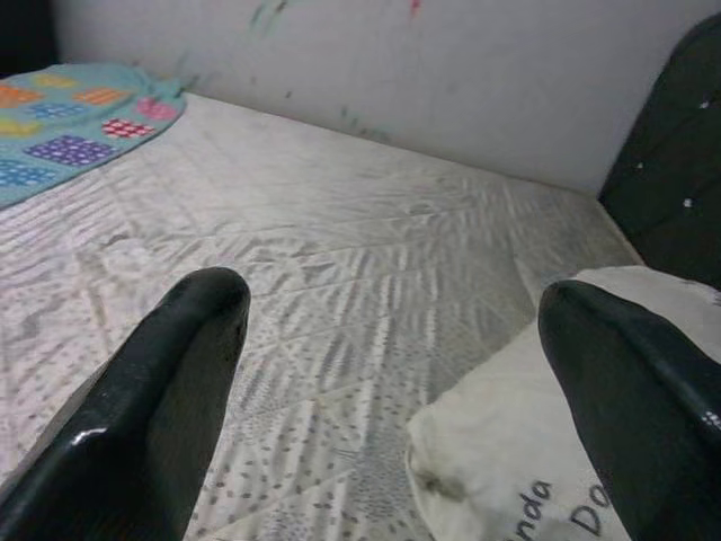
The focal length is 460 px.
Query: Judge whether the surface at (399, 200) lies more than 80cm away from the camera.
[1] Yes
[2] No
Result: 1
